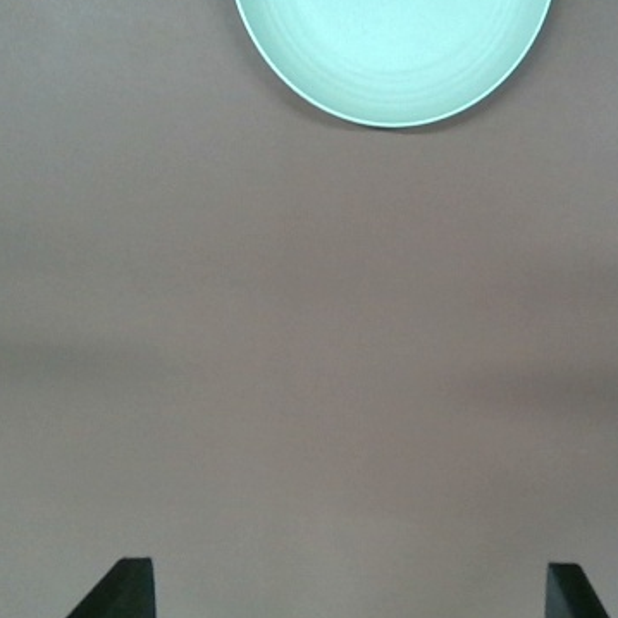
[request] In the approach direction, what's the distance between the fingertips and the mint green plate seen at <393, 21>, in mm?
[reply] About 348 millimeters.
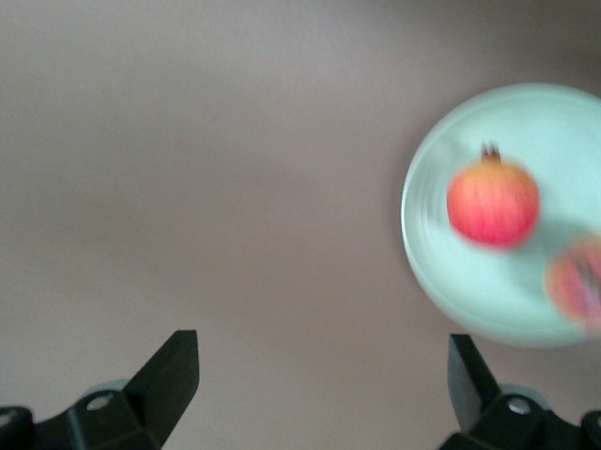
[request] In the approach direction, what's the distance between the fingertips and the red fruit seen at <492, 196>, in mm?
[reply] About 156 millimeters.
